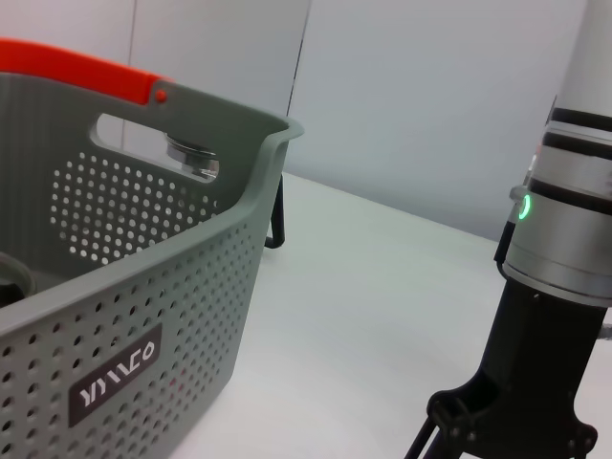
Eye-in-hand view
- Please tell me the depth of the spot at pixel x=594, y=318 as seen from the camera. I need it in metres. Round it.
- 0.27 metres
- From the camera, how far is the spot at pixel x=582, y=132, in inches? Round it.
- 10 inches
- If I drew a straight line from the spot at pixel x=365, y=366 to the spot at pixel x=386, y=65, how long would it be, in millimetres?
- 551 millimetres
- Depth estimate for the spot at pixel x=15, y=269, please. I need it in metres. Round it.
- 0.34 metres
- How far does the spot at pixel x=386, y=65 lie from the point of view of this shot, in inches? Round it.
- 35 inches
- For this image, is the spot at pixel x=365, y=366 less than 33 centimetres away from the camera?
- No
